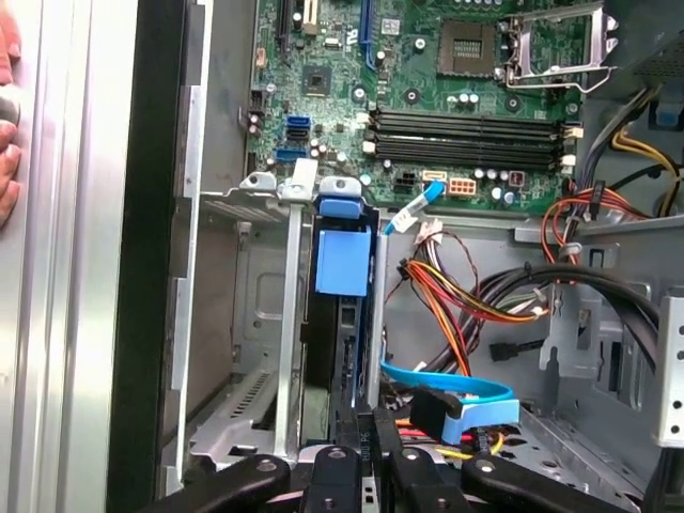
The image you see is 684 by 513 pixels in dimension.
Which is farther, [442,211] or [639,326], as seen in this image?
[442,211]

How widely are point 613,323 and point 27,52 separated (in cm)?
51.1

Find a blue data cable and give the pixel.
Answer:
(456,387)

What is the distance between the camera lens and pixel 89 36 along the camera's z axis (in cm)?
33.7

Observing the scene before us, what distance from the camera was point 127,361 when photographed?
0.537 ft

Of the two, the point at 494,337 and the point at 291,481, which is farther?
the point at 494,337

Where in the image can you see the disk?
[345, 321]

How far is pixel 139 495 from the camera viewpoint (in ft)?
0.540

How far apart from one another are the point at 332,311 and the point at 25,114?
0.329 metres

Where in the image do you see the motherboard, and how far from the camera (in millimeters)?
(449,96), 318 millimeters

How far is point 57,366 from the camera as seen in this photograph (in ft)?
1.121

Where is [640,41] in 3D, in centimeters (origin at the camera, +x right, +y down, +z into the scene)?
(19.0, -14.0, 26.6)

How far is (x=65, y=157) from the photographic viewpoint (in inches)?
13.36

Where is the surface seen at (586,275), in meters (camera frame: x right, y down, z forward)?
(0.148, 0.008, 0.254)

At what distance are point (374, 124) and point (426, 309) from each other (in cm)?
14.6

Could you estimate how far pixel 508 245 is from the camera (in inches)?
12.95

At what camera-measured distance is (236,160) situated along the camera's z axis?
0.995ft

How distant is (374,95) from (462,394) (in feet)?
0.734

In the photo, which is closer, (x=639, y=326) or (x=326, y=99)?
(x=639, y=326)

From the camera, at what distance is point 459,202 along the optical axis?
1.045 ft
